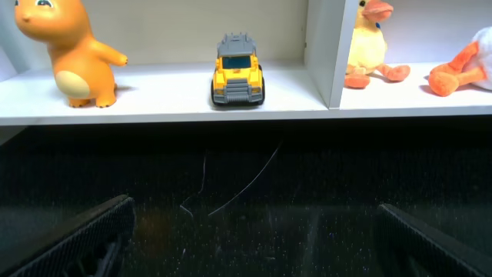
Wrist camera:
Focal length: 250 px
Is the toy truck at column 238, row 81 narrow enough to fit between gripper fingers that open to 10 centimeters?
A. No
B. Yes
B
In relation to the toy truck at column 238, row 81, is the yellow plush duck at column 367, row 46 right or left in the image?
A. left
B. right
B
